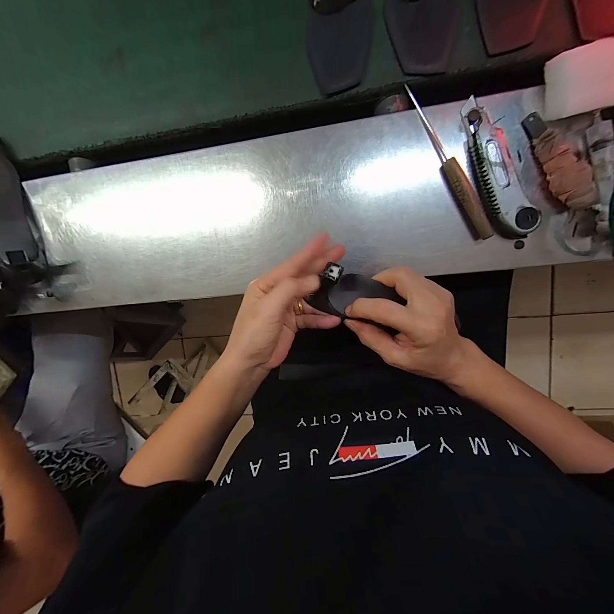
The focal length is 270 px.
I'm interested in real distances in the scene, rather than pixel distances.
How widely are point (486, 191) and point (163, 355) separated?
1426 mm

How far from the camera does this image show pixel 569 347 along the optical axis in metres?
1.065

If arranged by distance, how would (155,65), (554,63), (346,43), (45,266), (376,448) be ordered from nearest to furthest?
(376,448) → (554,63) → (346,43) → (155,65) → (45,266)

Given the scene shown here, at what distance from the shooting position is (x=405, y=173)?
1.069 feet

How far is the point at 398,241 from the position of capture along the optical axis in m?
0.337

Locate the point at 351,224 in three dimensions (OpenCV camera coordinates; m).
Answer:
(0.058, -0.107, 0.343)

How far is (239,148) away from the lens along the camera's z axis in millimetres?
351

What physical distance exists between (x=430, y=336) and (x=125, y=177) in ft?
1.440

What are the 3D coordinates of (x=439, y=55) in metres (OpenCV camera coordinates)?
(0.158, -0.300, 0.317)

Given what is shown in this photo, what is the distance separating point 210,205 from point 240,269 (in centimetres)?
9.3

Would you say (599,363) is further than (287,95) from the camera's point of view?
Yes

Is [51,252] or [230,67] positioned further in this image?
[51,252]

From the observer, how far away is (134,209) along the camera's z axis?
377 mm

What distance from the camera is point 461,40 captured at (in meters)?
0.313

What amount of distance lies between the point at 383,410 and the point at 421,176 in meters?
0.277

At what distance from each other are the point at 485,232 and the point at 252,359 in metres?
0.300

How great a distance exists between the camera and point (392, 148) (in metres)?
0.325

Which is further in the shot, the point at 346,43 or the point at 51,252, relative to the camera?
the point at 51,252

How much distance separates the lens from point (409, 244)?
0.335m

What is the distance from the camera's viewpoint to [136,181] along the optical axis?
37.0 cm

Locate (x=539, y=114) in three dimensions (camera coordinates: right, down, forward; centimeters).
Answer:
(25.9, -21.5, 29.6)

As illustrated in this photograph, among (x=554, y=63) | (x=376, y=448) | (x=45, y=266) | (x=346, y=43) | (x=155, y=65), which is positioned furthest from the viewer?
(x=45, y=266)

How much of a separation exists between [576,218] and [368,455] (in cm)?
36.5
